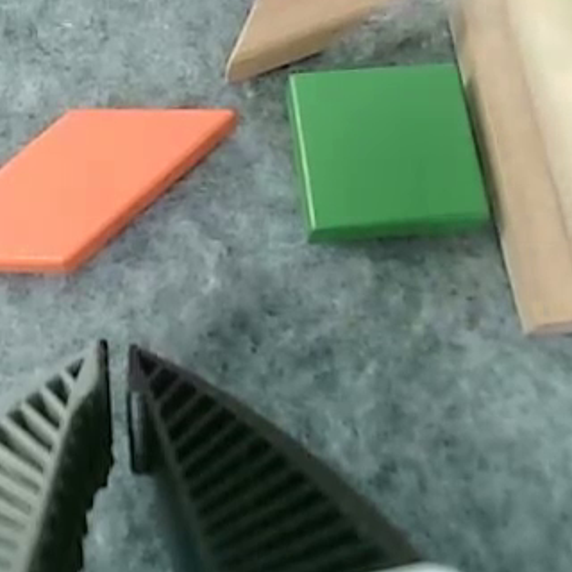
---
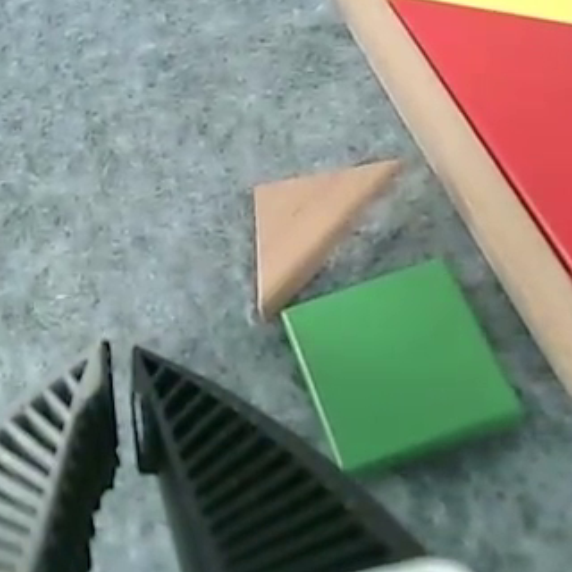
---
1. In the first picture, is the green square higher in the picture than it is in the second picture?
Yes
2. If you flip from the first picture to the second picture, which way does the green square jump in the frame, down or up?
Down
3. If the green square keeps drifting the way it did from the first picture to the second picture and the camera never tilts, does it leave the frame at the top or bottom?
Bottom
